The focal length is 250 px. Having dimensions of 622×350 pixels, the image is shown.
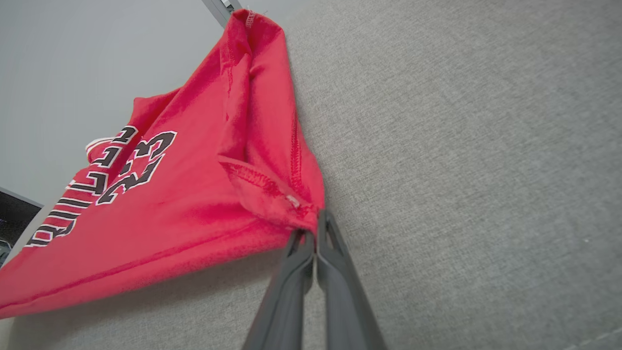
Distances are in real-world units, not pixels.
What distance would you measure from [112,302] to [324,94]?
0.240 metres

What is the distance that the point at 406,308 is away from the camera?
0.331 feet

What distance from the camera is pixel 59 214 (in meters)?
0.242

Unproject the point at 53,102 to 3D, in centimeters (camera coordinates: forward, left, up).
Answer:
(64.8, 68.2, 19.4)

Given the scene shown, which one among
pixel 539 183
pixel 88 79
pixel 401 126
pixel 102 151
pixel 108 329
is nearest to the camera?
pixel 539 183

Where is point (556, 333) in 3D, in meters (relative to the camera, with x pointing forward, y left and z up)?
(0.077, -0.085, -0.055)

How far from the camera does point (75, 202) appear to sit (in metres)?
0.249

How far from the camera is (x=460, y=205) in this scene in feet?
0.371

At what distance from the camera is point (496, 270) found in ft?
0.310

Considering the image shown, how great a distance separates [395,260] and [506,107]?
0.320 feet

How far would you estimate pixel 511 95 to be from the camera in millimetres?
130

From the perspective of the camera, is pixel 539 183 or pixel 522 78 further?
pixel 522 78

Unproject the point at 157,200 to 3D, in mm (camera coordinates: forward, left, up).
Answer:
(199, 124, -20)

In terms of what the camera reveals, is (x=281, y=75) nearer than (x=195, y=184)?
No

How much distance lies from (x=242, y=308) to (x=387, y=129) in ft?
0.443

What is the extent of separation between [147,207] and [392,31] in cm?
24.8

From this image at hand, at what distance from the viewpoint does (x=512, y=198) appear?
105 mm

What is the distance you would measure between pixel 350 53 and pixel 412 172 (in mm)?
140

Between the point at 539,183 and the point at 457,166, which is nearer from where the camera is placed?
the point at 539,183

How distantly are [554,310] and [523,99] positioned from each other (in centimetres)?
10.0

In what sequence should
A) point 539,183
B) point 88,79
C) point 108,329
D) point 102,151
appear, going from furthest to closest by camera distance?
point 88,79, point 102,151, point 108,329, point 539,183

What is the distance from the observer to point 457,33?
177mm

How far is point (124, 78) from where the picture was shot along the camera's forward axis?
0.664 metres
